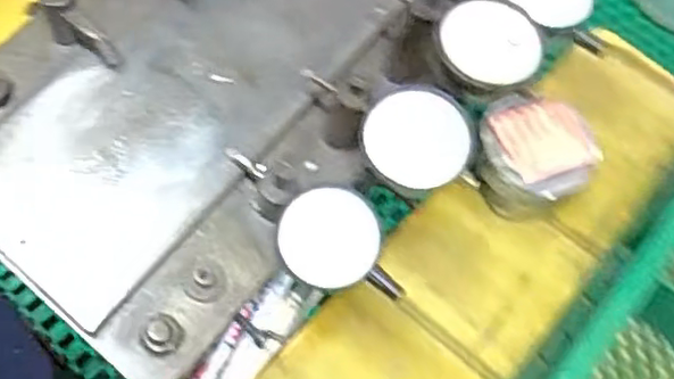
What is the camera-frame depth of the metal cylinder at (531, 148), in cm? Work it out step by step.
Opposite edges: (477, 156), (602, 156)
True span across the line of sight ≈ 9.4 cm
Span in pixels = 602 - 477 = 125 px
Focal length ≈ 710 px
Distance from the camera = focal length * true span / span in pixels = 710 * 9.4 / 125 = 53.4 cm
